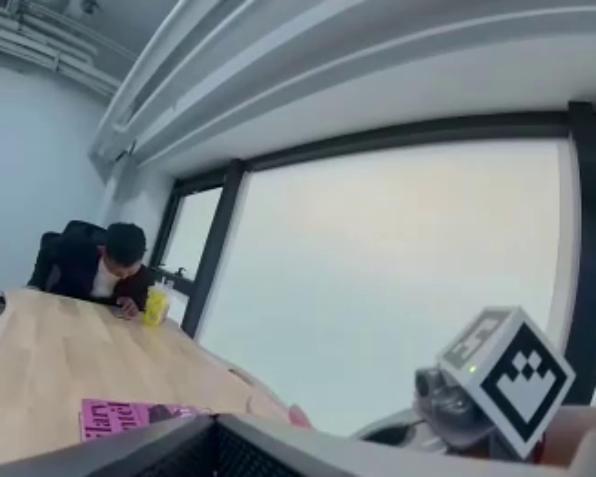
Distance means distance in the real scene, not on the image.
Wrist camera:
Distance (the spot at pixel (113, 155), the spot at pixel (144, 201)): 0.9 m
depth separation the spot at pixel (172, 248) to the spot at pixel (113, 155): 0.4 m
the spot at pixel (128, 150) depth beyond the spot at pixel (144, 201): 0.3 m
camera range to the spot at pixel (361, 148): 1.2 m
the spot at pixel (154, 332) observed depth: 0.9 m
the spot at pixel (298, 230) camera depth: 1.3 m
